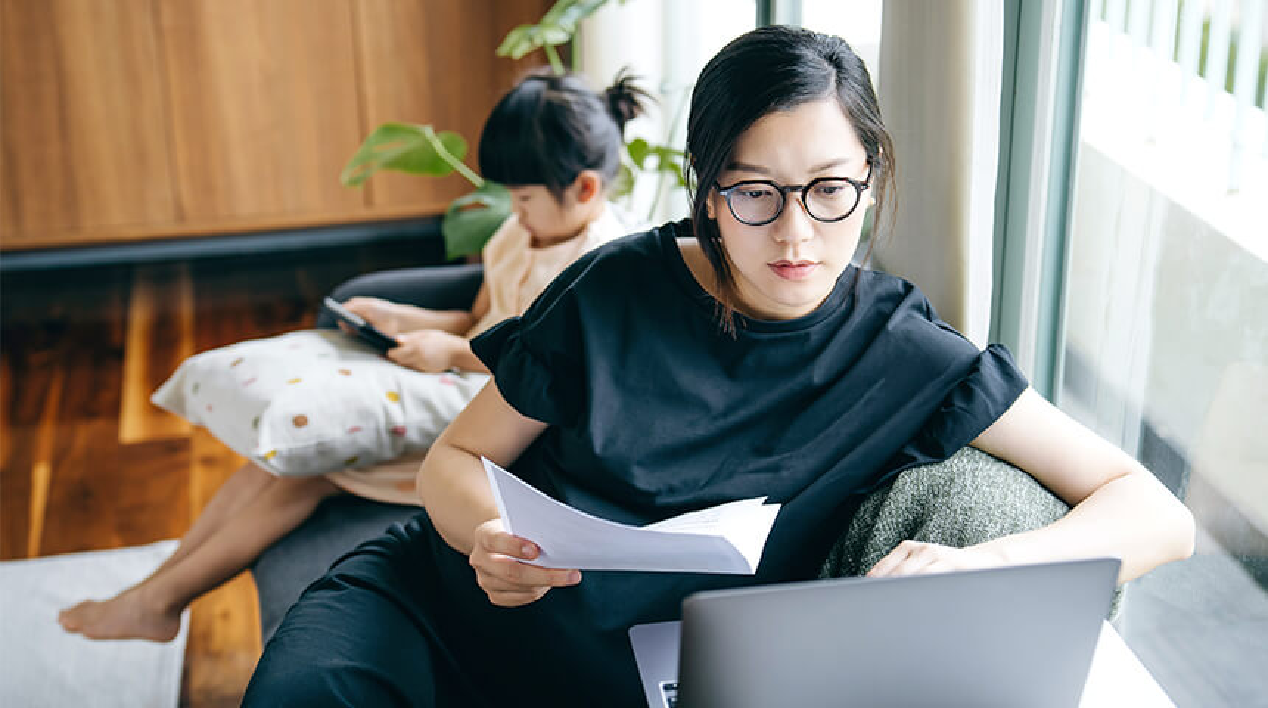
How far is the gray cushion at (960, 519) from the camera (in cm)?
117.0
